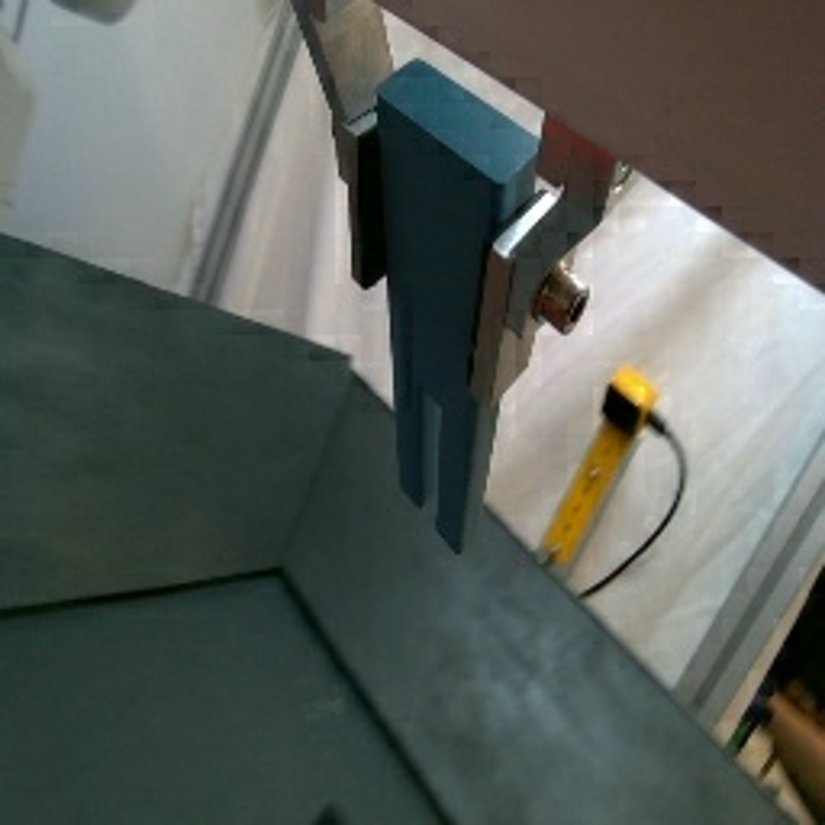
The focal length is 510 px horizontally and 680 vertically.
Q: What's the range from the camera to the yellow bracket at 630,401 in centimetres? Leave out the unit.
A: 51.5
